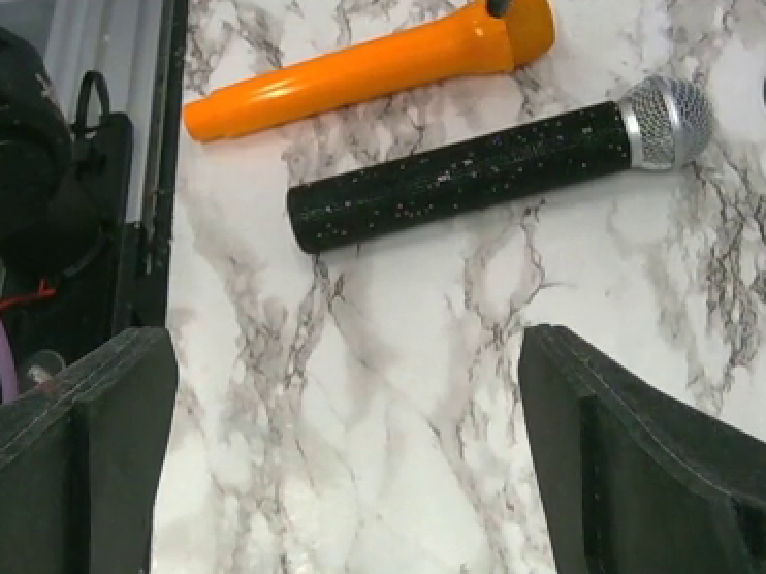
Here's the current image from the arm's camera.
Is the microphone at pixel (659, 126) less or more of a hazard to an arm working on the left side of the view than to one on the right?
less
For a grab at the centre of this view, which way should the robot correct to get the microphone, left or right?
right
